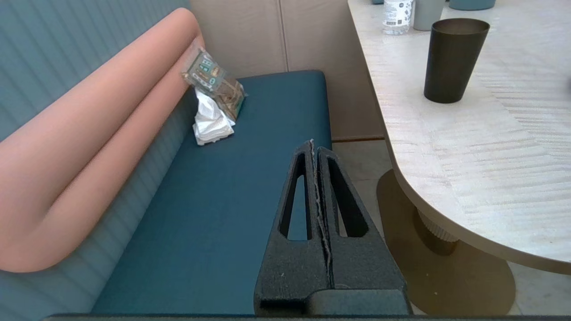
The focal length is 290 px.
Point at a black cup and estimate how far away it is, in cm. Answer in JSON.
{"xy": [461, 27], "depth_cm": 44.8}
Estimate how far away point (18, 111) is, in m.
0.467
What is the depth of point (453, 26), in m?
0.451
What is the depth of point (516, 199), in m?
0.317
